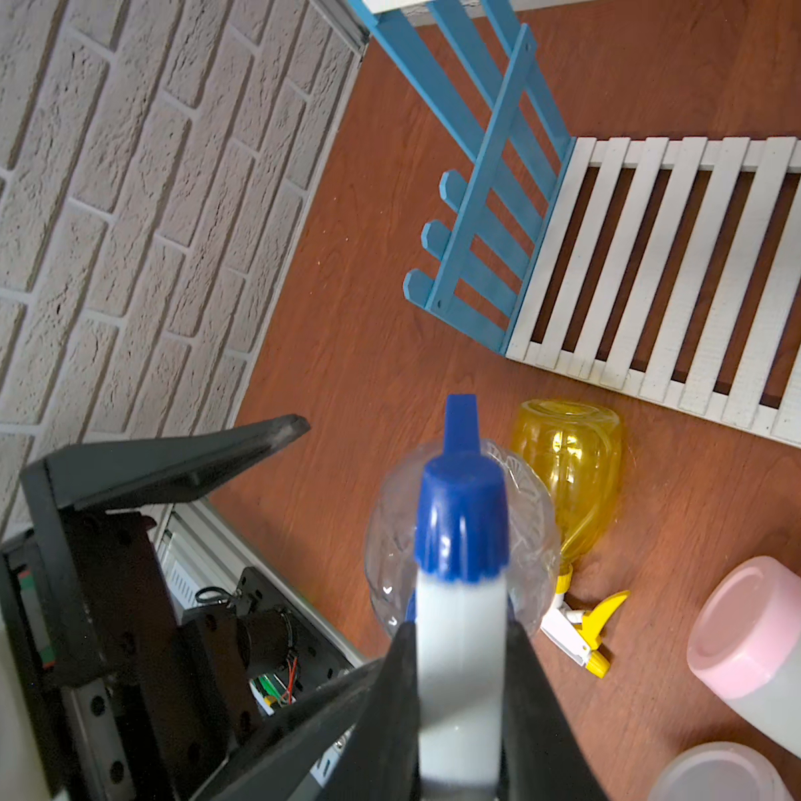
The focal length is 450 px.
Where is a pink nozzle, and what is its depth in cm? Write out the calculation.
Pixel: (751, 621)
Edge pixels: (706, 683), (790, 571)
Size in pixels = √((790 - 706)² + (683 - 571)²) = 140 px
Physical size ≈ 7.9 cm
Distance = focal length · physical size / size in pixels = 450 · 7.9 / 140 = 25.4 cm
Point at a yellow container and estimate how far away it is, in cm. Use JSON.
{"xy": [569, 438], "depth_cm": 33.1}
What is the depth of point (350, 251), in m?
0.61
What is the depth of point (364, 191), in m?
0.62
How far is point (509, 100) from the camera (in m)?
0.33
